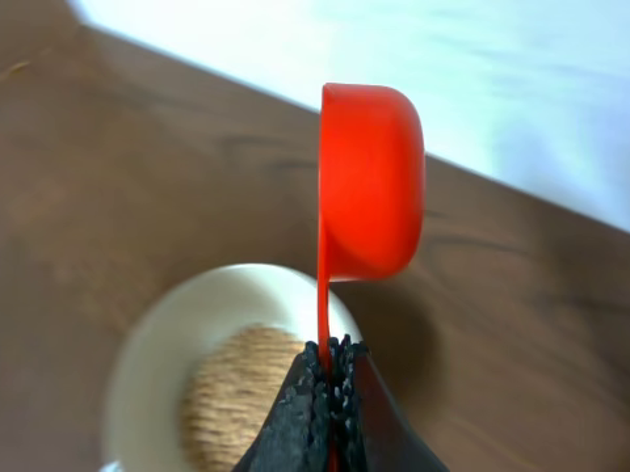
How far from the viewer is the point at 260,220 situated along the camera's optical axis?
47.2 centimetres

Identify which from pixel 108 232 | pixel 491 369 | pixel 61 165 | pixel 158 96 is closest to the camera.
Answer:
pixel 491 369

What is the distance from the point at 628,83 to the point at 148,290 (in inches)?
17.78

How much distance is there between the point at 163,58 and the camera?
2.294 ft

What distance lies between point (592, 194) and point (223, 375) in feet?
1.15

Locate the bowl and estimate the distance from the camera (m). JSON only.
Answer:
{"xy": [154, 380], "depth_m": 0.315}

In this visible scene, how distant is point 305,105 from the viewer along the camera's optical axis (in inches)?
21.57

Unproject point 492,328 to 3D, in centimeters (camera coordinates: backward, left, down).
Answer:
(-35.8, -15.0, 7.8)

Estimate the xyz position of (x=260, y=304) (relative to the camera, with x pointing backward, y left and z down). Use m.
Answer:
(-0.336, 0.043, 0.054)

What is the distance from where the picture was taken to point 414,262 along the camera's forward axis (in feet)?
1.33

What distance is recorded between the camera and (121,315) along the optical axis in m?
0.44

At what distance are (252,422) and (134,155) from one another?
0.41 m

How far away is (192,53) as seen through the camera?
63.7 cm

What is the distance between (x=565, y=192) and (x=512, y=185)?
0.162 feet

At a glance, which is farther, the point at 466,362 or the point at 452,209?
the point at 452,209

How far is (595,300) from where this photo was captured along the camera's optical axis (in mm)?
353

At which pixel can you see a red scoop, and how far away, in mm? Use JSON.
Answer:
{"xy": [368, 184], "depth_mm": 104}

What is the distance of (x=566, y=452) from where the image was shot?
0.30 metres

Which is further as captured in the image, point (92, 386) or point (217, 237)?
point (217, 237)
